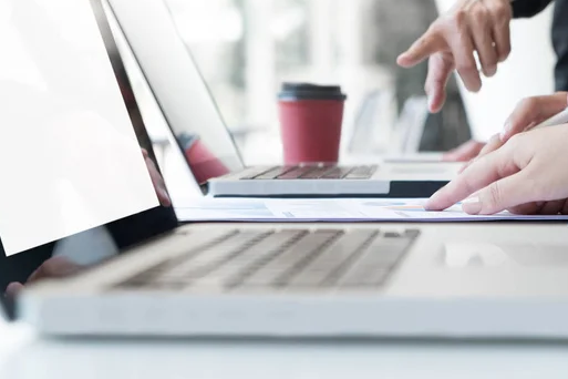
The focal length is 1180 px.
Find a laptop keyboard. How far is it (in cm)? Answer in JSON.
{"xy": [284, 260], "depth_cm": 54.5}
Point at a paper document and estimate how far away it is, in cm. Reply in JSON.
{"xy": [326, 211], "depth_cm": 72.9}
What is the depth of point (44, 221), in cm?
56.5
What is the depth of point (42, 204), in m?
0.568
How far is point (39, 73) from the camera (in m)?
0.600
